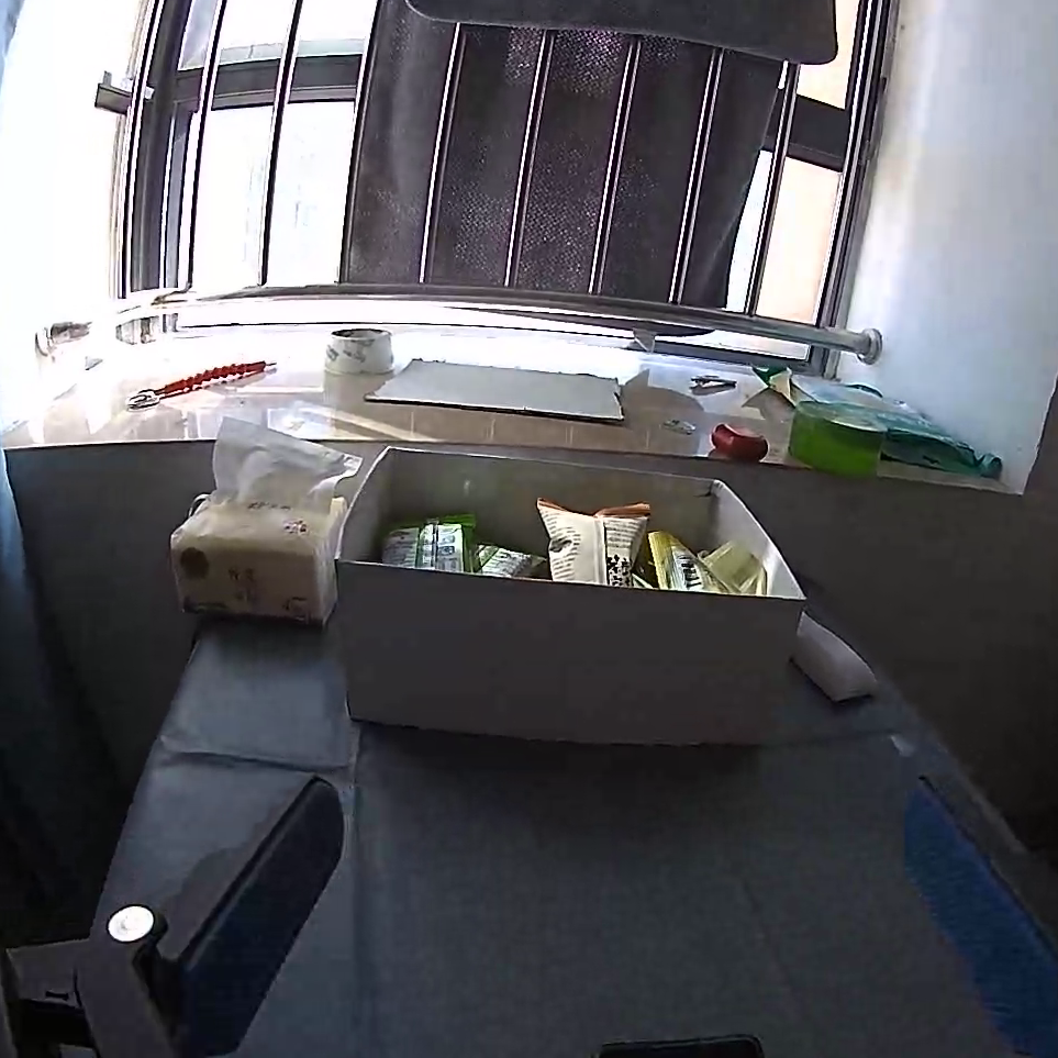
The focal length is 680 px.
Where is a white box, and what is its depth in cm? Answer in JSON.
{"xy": [438, 652], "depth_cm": 39.6}
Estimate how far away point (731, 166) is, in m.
0.883
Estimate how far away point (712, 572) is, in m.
0.467
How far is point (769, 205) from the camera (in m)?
0.919
